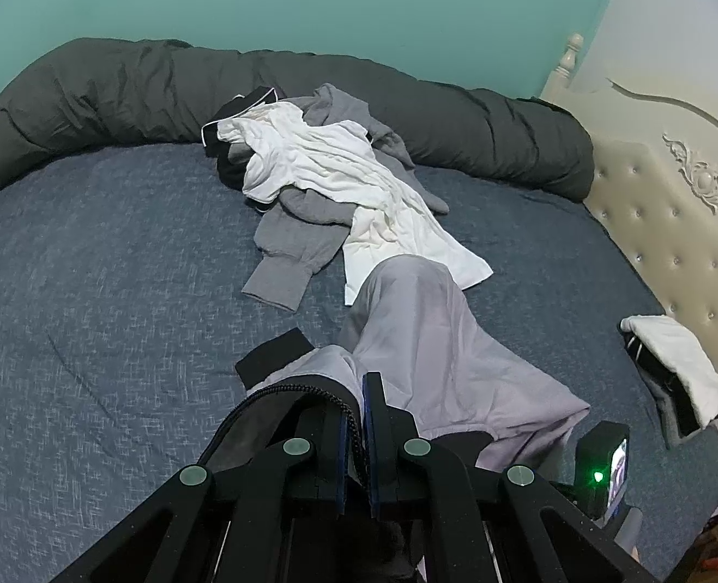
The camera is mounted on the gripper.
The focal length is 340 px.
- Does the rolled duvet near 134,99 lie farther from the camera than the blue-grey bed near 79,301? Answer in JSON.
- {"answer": true}
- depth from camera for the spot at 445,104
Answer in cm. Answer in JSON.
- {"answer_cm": 75.8}
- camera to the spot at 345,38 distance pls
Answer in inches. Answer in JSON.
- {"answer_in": 30.3}
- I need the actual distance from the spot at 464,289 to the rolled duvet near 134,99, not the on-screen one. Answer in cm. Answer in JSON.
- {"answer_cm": 73.3}
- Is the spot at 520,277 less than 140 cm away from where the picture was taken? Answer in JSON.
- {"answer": true}
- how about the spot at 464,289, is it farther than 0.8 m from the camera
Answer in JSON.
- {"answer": false}
